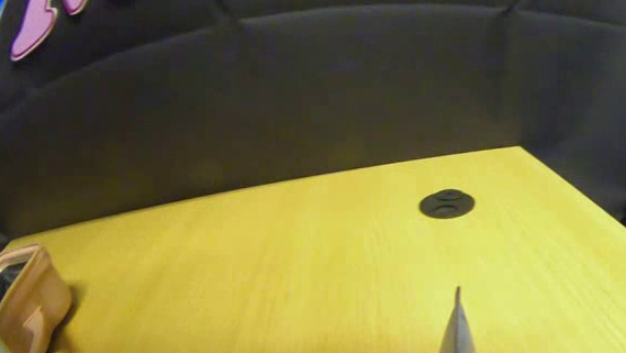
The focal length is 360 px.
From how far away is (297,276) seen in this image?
0.278m

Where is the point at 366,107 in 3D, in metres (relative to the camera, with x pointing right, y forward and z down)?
(0.060, 0.416, -0.094)

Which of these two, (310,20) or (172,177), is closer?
(310,20)

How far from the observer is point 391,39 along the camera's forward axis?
1.203 ft

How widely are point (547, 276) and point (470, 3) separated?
1.121ft

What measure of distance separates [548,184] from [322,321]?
0.938 feet

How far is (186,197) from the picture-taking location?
50.7cm

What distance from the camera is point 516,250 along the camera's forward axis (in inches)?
9.10

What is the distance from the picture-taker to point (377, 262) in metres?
0.269

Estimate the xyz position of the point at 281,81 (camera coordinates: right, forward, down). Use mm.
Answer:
(-43, 402, -123)

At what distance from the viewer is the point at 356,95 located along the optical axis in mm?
408

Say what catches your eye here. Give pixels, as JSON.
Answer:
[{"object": "suitcase", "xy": [23, 301]}]

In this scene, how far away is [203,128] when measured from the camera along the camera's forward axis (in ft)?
1.436

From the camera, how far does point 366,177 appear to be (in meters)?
0.436

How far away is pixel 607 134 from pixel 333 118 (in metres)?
0.399

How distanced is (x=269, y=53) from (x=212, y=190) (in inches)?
8.88

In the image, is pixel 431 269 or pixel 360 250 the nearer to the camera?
pixel 431 269

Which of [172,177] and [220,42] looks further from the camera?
[172,177]
